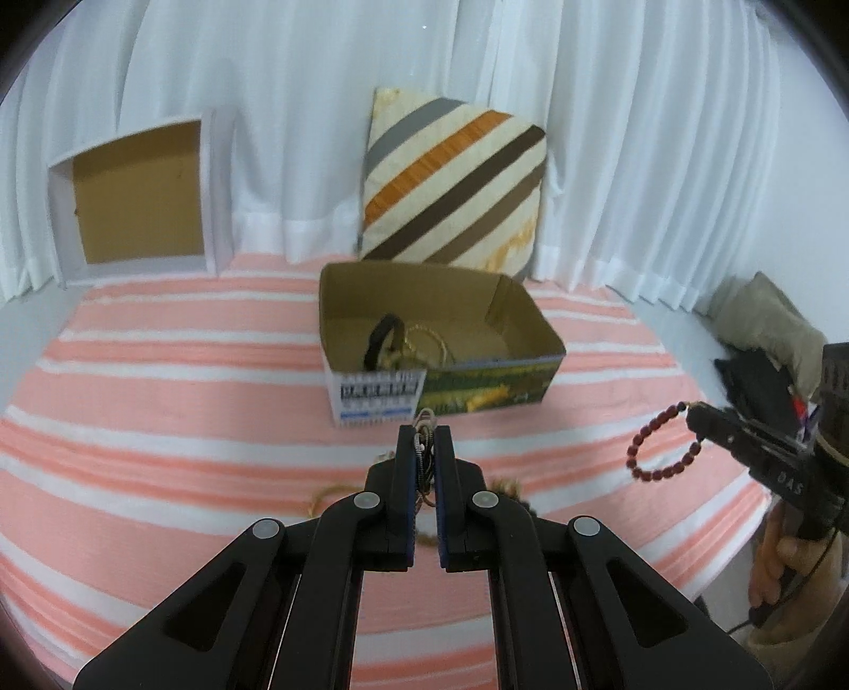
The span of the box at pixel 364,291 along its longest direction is 31 centimetres.
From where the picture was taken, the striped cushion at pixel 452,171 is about 54 centimetres away.
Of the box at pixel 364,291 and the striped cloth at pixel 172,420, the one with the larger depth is the box.
